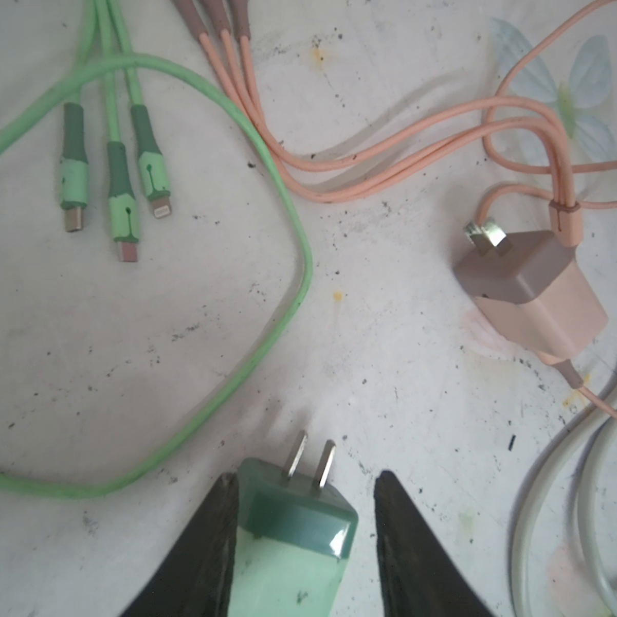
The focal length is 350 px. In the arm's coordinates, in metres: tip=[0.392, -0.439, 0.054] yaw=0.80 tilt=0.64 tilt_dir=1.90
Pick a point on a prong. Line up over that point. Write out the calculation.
Prong: pixel (301, 435)
Spot straight below the gripper: (275, 447)
Error right in the picture ≈ 0.009 m
Error up in the picture ≈ 0.003 m
Picture right, in the arm's axes = (cos(yaw), sin(yaw)) = (cos(0.80), sin(0.80)) = (0.697, 0.717)
Picture up, in the arm's axes = (-sin(yaw), cos(yaw)) = (-0.717, 0.697)
Move = error right × picture right + error up × picture up = 0.009 × (0.697, 0.717) + 0.003 × (-0.717, 0.697) = (0.004, 0.009) m
New position = tip + move = (0.392, -0.439) + (0.004, 0.009) = (0.396, -0.430) m
Length of the move = √(0.004² + 0.009²) = 0.010 m
Lined up before the move (within 0.02 m)? 0.010 < 0.02, so yes
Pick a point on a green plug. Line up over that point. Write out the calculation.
Green plug: pixel (153, 176)
Spot straight below the gripper: (275, 447)
Error right in the picture ≈ -0.046 m
Error up in the picture ≈ 0.093 m
Picture right, in the arm's axes = (cos(yaw), sin(yaw)) = (cos(0.80), sin(0.80)) = (0.697, 0.717)
Picture up, in the arm's axes = (-sin(yaw), cos(yaw)) = (-0.717, 0.697)
Move = error right × picture right + error up × picture up = -0.046 × (0.697, 0.717) + 0.093 × (-0.717, 0.697) = (-0.099, 0.032) m
New position = tip + move = (0.392, -0.439) + (-0.099, 0.032) = (0.293, -0.407) m
Length of the move = √((-0.099)² + 0.032²) = 0.104 m
Lined up before the move (within 0.02 m)? 0.104 ≥ 0.02, so no
